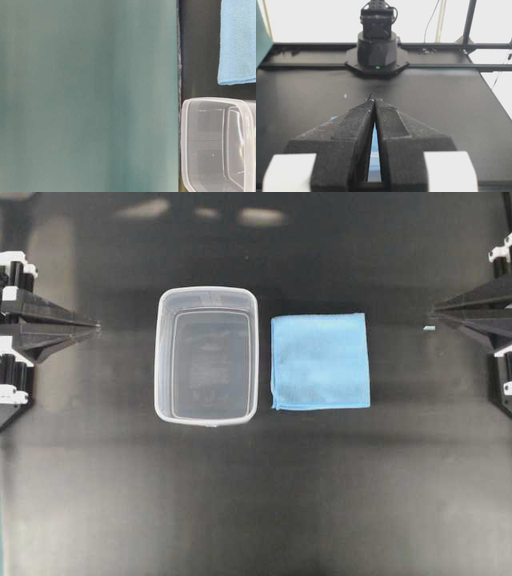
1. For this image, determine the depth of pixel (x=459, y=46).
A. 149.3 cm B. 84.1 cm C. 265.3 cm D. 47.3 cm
B
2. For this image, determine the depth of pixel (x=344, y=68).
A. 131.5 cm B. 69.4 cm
B
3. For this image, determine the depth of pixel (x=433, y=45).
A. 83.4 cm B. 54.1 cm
A
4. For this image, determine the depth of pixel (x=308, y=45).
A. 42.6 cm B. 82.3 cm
B
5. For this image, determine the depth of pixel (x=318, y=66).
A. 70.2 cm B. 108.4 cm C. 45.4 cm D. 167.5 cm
A
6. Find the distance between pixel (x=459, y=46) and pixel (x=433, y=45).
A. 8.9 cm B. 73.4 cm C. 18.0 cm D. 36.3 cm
A
